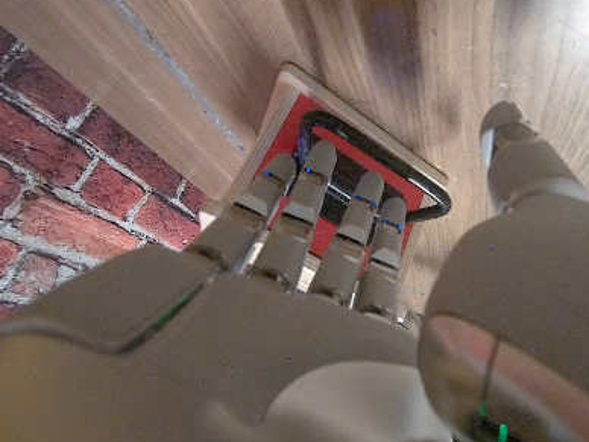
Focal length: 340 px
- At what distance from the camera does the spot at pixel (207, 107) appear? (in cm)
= 36.8
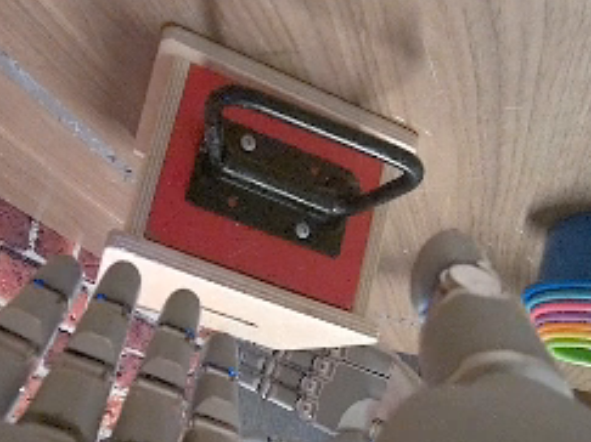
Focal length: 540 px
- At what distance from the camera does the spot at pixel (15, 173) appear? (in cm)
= 54.6
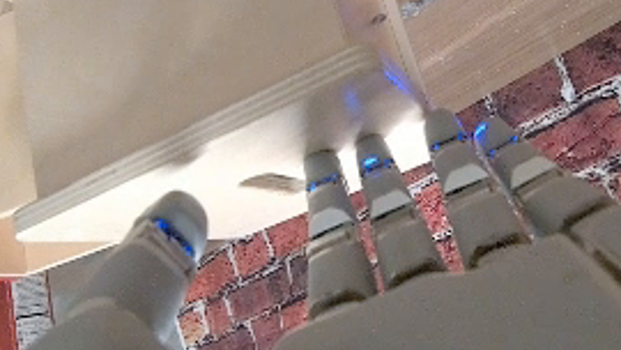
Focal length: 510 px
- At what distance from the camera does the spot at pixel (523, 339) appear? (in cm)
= 6.0
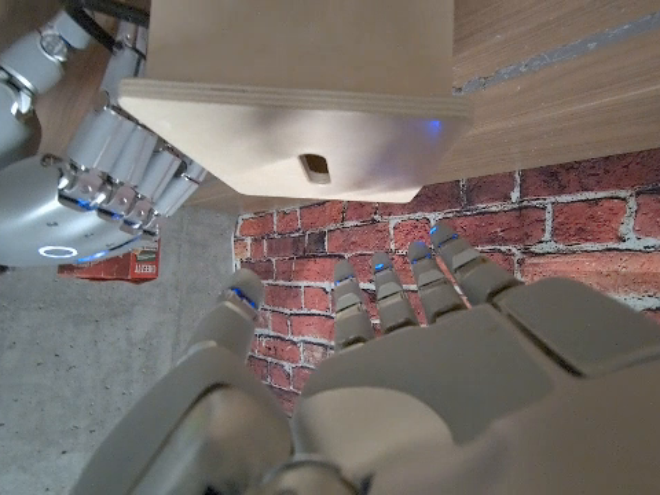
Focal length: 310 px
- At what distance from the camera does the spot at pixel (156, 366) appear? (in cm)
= 93.4
